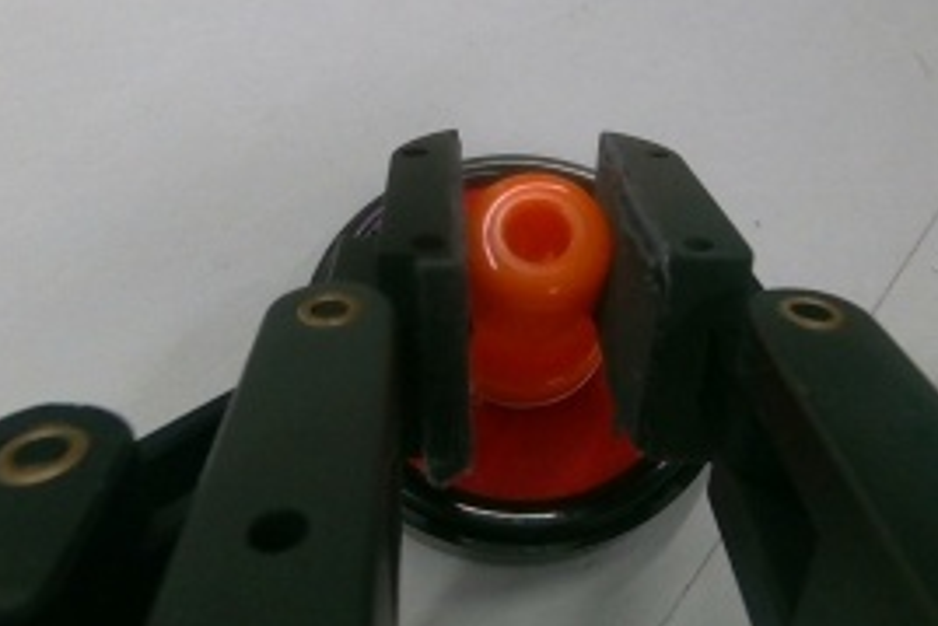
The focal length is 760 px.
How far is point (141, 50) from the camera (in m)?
0.166
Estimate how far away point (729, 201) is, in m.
0.148
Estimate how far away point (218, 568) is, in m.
0.047
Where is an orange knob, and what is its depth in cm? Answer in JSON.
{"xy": [533, 218], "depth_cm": 10.1}
